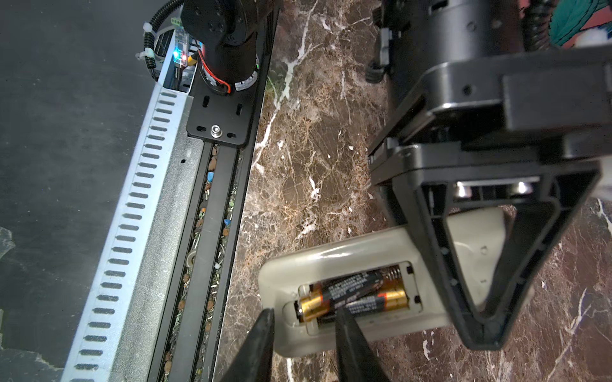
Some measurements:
**Determine the distance from the point at (474, 81) to the point at (217, 343). [cm]**
27.5 centimetres.

**I'm trying to tell which is farther from the camera, the point at (474, 81) or the point at (404, 182).**
The point at (404, 182).

**Please estimate how far the point at (539, 366) lies from the point at (303, 321). [cm]**
40.4 centimetres.

**Is the point at (217, 343) more distant from the camera than 30 centimetres? (yes/no)**
No.

**What distance separates the point at (303, 321) from the camera (cm)?**
10.8 centimetres.

**Any idea how far the point at (199, 94) is from the point at (404, 182) (cm)?**
27.3 centimetres.

**What depth would a depth sensor at the camera report for the point at (122, 179) (cm)?**
23.5 centimetres.

**distance camera the point at (539, 366)
[cm]**
29.2 centimetres.

